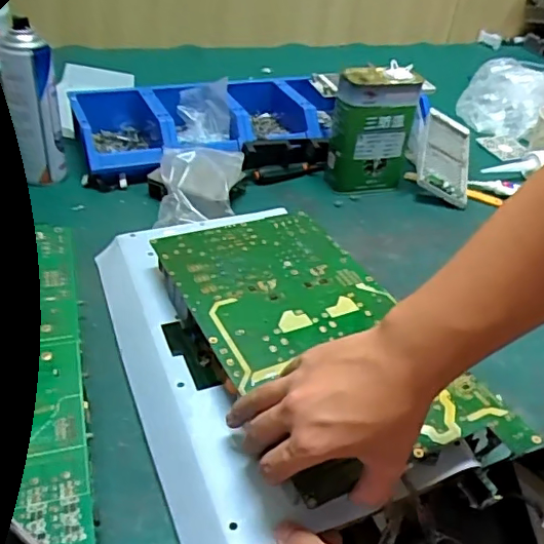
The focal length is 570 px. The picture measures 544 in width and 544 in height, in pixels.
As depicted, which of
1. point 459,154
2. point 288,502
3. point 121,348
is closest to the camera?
point 288,502

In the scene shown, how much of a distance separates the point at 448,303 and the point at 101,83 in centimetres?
98.7

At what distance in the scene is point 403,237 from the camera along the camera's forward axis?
2.628 feet

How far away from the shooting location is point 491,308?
32.1 centimetres

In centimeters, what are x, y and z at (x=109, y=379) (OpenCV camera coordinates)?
(-16.0, 10.5, 56.4)

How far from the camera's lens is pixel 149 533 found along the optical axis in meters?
0.448

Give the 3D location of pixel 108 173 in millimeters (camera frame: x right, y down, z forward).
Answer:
(-236, -141, 828)

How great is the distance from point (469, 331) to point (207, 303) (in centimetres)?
27.8

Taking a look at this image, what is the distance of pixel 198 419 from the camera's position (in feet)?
1.608

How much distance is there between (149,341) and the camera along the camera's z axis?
1.875 feet

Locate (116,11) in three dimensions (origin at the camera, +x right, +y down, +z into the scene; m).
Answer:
(-0.453, -0.758, 1.672)

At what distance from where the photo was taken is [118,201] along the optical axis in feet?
2.694

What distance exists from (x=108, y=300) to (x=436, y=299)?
0.406 meters

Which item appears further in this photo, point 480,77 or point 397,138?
point 480,77

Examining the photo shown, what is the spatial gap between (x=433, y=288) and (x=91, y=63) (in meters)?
1.018

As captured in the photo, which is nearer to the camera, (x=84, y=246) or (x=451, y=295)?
(x=451, y=295)

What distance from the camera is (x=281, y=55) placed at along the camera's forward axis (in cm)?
133.9

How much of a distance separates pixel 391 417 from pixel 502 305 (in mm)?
98

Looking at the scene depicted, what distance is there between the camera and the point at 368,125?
0.829m

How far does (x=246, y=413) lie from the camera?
43.5cm

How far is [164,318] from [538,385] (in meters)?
0.402

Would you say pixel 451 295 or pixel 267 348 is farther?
pixel 267 348

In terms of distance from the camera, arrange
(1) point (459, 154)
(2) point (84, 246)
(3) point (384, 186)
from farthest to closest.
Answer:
1. (1) point (459, 154)
2. (3) point (384, 186)
3. (2) point (84, 246)
